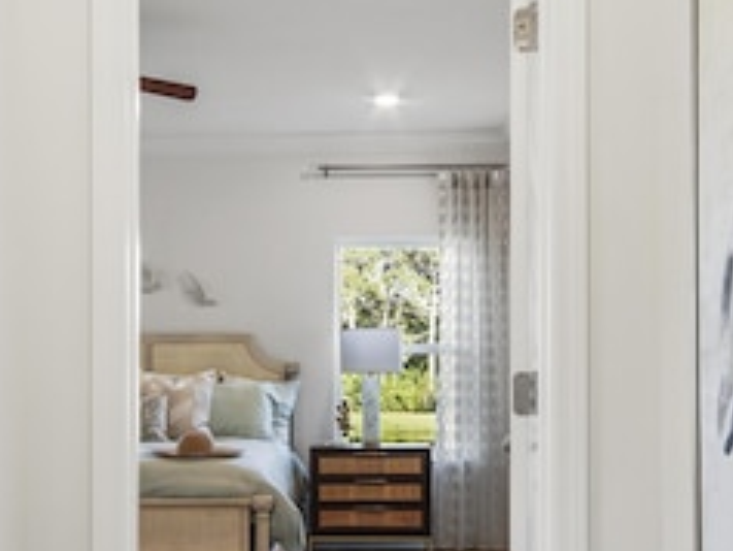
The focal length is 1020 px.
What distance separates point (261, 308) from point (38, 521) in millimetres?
4696

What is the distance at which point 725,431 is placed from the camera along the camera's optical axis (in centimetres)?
141

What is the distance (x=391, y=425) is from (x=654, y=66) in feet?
16.1

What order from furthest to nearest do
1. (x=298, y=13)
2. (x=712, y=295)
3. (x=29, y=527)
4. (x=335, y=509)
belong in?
(x=335, y=509)
(x=298, y=13)
(x=29, y=527)
(x=712, y=295)

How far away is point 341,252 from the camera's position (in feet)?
21.5

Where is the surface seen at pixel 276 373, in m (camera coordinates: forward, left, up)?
(6.34, 0.57, -0.61)

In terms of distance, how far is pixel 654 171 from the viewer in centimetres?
186

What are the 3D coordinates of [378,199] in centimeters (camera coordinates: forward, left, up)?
(651, -7, 47)

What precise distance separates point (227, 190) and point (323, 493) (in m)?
2.00

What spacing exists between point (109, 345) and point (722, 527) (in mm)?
1054

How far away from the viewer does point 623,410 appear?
184 cm

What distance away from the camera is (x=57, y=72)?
184 cm

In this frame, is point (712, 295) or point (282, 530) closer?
point (712, 295)

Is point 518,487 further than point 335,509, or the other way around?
point 335,509

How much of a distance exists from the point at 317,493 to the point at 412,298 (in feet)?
4.67

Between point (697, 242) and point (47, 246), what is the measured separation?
1.10 m

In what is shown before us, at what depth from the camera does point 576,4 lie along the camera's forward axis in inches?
73.6

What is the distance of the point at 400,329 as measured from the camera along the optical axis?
6.57 meters

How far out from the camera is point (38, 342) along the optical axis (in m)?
1.80

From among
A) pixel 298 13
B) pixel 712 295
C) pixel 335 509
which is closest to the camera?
pixel 712 295

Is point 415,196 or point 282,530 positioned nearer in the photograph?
point 282,530

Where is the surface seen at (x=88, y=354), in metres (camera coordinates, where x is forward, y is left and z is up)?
(1.81, 0.50, -0.14)

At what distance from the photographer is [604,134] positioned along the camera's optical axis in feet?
6.15
